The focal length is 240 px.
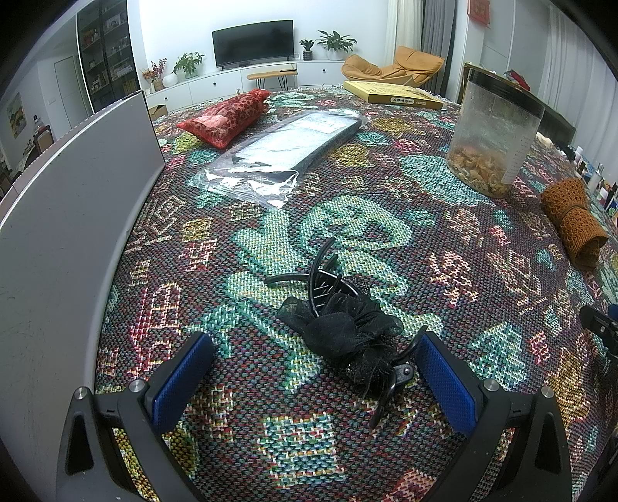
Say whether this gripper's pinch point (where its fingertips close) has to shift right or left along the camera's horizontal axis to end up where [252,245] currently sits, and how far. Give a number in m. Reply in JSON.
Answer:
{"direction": "left", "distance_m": 0.036}

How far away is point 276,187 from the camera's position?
0.168 meters

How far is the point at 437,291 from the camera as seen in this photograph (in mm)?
119

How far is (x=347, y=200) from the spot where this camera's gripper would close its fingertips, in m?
0.091

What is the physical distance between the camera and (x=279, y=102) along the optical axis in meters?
0.330

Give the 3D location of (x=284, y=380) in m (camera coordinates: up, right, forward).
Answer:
(-0.050, -0.012, 0.094)

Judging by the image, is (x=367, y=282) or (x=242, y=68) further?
(x=242, y=68)

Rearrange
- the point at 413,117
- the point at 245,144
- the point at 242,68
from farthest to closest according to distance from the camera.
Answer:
the point at 242,68, the point at 413,117, the point at 245,144

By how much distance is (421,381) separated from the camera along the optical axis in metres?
0.091

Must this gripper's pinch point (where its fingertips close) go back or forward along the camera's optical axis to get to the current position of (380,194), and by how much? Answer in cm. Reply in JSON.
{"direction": "forward", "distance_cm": 3.9}

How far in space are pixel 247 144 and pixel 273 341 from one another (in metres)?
0.187

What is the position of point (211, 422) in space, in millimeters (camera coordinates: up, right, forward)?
(-69, -44, 81)

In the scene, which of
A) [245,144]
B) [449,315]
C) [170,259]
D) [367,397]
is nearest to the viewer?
[367,397]

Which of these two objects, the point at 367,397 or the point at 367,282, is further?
the point at 367,282

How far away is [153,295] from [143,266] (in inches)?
1.09

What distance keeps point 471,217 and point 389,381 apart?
14.6cm

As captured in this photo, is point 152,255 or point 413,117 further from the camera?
point 413,117

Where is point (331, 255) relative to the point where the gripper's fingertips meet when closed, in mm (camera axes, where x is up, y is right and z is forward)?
(40, 11, 4)

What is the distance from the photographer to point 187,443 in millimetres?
73

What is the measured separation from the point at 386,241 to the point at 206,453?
150 mm

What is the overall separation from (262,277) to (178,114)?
0.464 meters

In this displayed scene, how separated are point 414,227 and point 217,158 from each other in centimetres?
17.9

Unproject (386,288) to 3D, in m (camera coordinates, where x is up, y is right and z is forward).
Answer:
(-0.012, 0.039, 0.121)

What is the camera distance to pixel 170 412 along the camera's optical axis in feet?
0.193

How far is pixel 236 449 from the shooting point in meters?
0.074

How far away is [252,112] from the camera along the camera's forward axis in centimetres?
23.8

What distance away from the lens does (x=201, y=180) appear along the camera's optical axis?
0.180 meters
